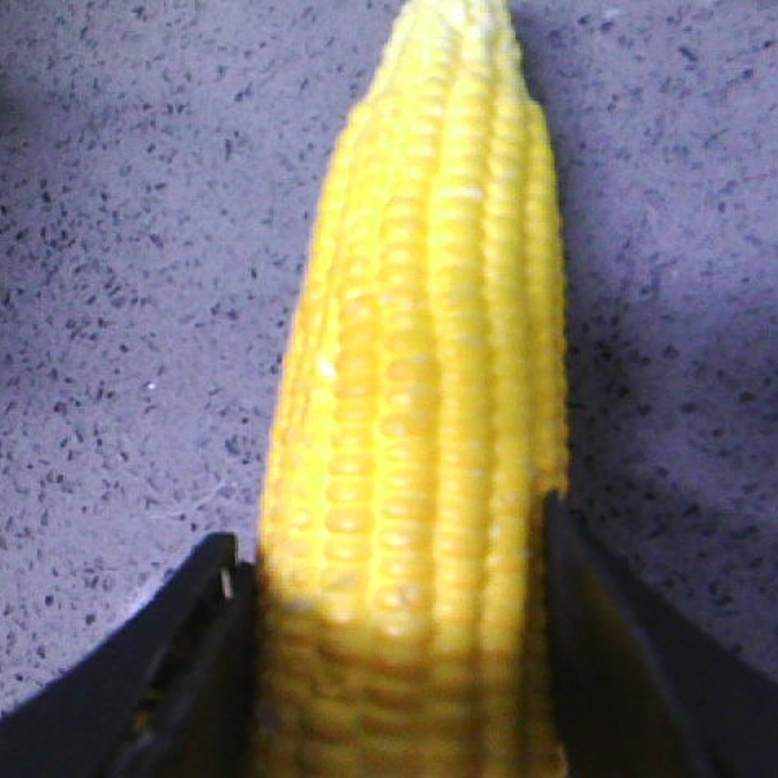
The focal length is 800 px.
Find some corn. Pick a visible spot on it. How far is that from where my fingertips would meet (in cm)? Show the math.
Where the fingertips would meet: pixel (399, 589), depth: about 11.7 cm
Corn: pixel (418, 453), depth: about 10.0 cm
Forward = object depth - fingertip depth = 10.0 - 11.7 = -1.7 cm
Right of the fingertips: about 0.2 cm
Down from the fingertips: about -2.2 cm
Total distance = sqrt(forward^2 + right^2 + down^2) = sqrt((-1.7)^2 + 0.2^2 + (-2.2)^2) = 2.8 cm
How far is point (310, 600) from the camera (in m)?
0.096
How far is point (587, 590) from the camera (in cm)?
8.8
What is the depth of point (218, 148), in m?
0.186
